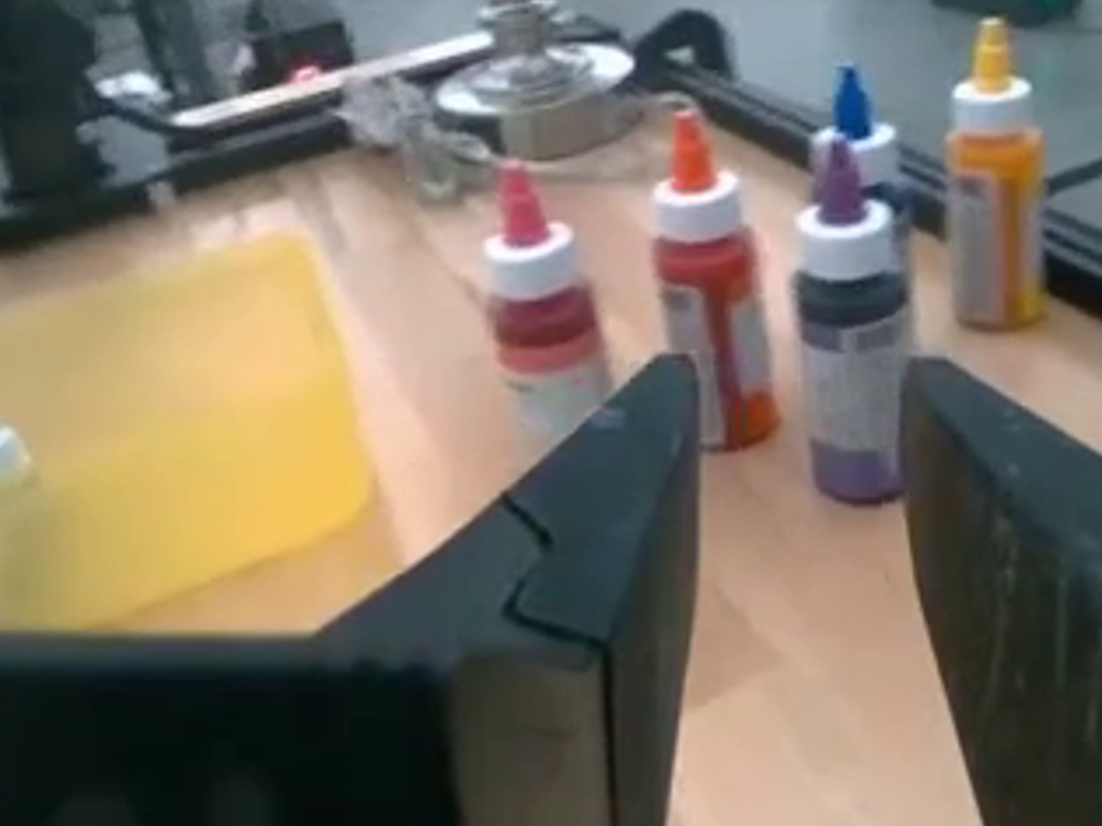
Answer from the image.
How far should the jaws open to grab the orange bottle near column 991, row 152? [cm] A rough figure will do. 3 cm
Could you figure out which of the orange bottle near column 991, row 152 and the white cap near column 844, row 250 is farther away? the orange bottle
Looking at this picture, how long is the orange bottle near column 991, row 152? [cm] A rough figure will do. 12 cm
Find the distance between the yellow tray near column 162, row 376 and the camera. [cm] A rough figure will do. 46 cm
